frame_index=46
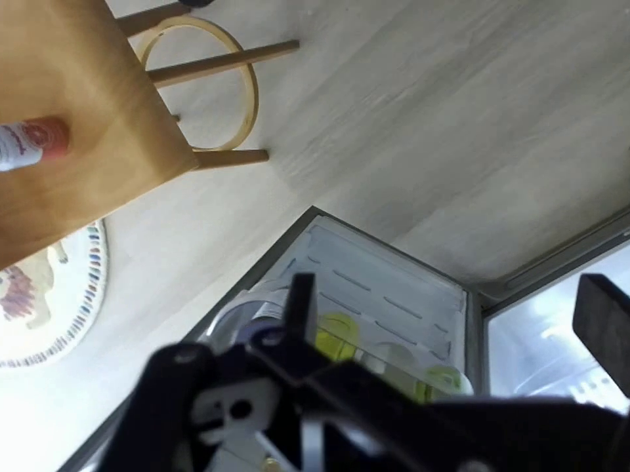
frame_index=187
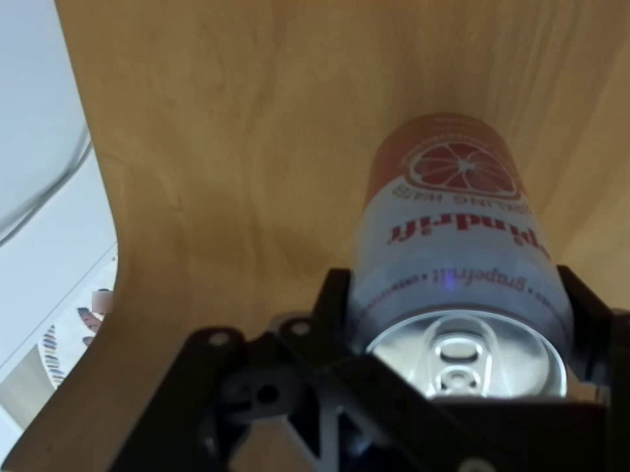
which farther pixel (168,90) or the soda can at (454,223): pixel (168,90)
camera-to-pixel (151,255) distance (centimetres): 31.9
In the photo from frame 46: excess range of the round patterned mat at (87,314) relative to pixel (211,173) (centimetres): 31.6
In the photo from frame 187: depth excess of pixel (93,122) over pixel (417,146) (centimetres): 8.8
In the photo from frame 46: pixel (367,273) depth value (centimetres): 108.9
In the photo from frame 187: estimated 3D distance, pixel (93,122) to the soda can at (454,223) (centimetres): 21.4
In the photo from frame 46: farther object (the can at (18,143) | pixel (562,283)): pixel (562,283)
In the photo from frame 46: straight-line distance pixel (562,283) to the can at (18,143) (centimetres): 114.3
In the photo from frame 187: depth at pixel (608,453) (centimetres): 6.9
